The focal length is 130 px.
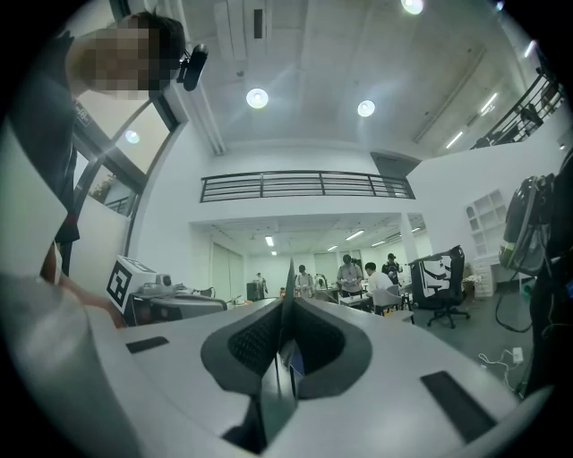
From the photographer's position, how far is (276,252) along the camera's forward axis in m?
6.953

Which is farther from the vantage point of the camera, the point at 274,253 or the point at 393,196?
the point at 274,253

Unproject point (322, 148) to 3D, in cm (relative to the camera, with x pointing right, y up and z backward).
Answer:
(123.0, 304.8, -435.6)

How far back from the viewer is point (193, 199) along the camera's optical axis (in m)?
3.115

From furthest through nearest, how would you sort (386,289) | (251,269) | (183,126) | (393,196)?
(251,269) > (393,196) > (183,126) > (386,289)

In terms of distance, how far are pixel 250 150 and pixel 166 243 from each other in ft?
12.326

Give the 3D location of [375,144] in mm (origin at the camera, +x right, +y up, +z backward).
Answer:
(3368, 3417, -4186)

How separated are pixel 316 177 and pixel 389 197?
2.274 metres

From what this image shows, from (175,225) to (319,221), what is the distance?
384.5 cm

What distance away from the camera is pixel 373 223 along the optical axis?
4660 millimetres

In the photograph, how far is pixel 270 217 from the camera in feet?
10.260

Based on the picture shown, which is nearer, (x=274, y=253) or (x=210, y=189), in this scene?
(x=210, y=189)

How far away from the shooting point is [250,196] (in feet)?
11.319

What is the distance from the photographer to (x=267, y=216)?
3064mm

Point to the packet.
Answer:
(286, 309)

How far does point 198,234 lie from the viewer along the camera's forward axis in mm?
3310

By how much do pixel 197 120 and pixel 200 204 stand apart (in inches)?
95.89

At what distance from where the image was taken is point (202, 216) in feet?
9.823
